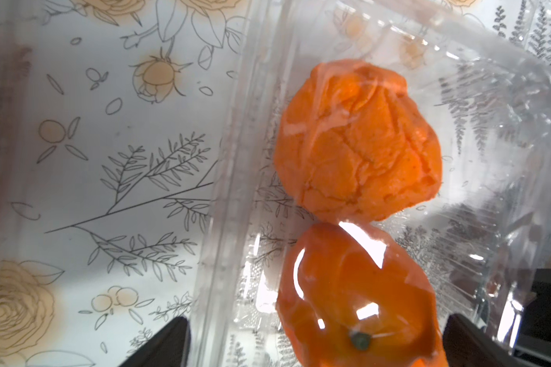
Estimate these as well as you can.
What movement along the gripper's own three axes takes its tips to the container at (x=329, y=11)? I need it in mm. It's 8 mm to the right, 100 mm up and 100 mm forward.
